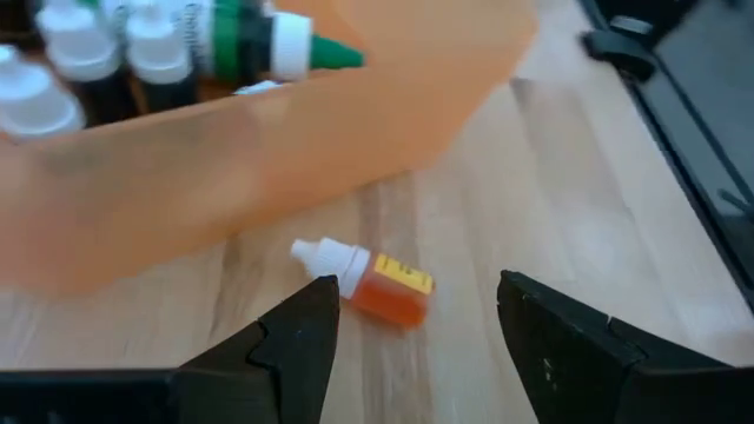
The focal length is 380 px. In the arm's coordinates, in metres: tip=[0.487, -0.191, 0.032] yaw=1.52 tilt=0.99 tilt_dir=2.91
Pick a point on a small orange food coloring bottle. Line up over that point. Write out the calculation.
Small orange food coloring bottle: at (388, 289)
Spot straight below the gripper: (395, 307)
Offset right in the image ≈ -0.004 m
Offset up in the image ≈ 0.005 m
Image right, in the arm's axes = (cos(yaw), sin(yaw)) = (cos(1.52), sin(1.52)) = (0.051, 0.999)
Image up, in the arm's axes = (-sin(yaw), cos(yaw)) = (-0.999, 0.051)
Move = offset right × image right + offset up × image up = -0.004 × (0.051, 0.999) + 0.005 × (-0.999, 0.051) = (-0.005, -0.004) m
Goal = tip + move = (0.487, -0.191) + (-0.005, -0.004) = (0.482, -0.195) m
Length of the move = √((-0.005)² + (-0.004)²) = 0.006 m
Already lined up (within 0.02 m)? 0.006 < 0.02, so yes
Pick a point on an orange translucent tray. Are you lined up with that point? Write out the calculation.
Orange translucent tray: at (296, 141)
Spot straight below the gripper: (395, 307)
Offset right in the image ≈ -0.040 m
Offset up in the image ≈ 0.033 m
Image right, in the arm's axes = (cos(yaw), sin(yaw)) = (cos(1.52), sin(1.52)) = (0.051, 0.999)
Image up, in the arm's axes = (-sin(yaw), cos(yaw)) = (-0.999, 0.051)
Move = offset right × image right + offset up × image up = -0.040 × (0.051, 0.999) + 0.033 × (-0.999, 0.051) = (-0.035, -0.038) m
Goal = tip + move = (0.487, -0.191) + (-0.035, -0.038) = (0.452, -0.229) m
Length of the move = √((-0.035)² + (-0.038)²) = 0.052 m
Lined up (within 0.02 m)? 0.052 ≥ 0.02, so no
